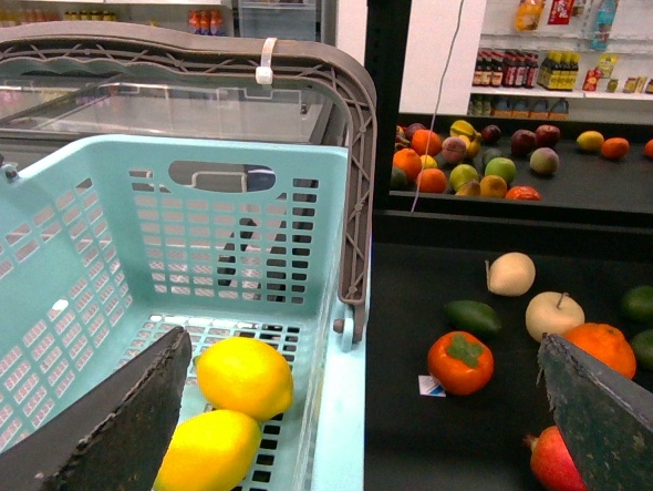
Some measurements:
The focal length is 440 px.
Q1. which one is more distant the surface at x=151, y=447 or the pale blue slotted plastic basket located at x=138, y=204
Reply in plain English.
A1. The pale blue slotted plastic basket located at x=138, y=204 is more distant.

Q2. In this picture, how far from the camera is the surface at x=587, y=343? Roughly is fine. Reply in plain English.
A2. 610mm or so.

Q3. What's the z-distance of the surface at x=256, y=409 from the camera? Roughly is fine. Reply in plain English.
A3. About 352mm.

Q4. Compare the depth of the surface at x=588, y=457 and the surface at x=151, y=74; which is closer to the camera? Reply in plain English.
A4. Closer: the surface at x=588, y=457

